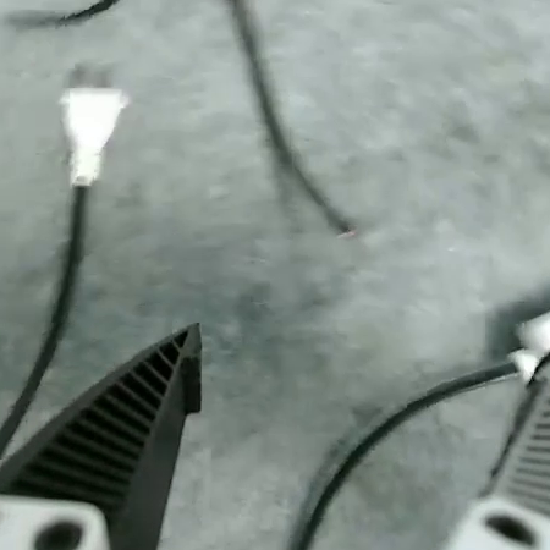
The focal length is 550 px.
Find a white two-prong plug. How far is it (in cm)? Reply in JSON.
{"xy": [89, 124], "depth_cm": 24.3}
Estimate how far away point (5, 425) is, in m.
0.225
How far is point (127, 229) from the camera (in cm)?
23.2
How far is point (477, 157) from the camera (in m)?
0.212
